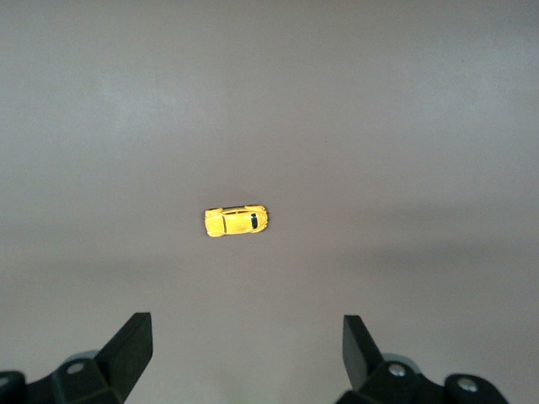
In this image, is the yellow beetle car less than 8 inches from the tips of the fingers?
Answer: nope
